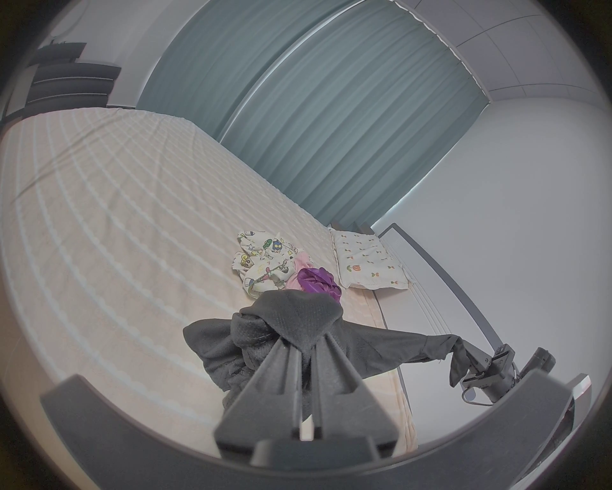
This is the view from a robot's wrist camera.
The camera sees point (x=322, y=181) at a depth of 1.6 metres.
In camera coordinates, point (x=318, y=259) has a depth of 0.9 metres.
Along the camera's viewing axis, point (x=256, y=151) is 1.4 metres out.
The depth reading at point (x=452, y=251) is 0.8 metres.
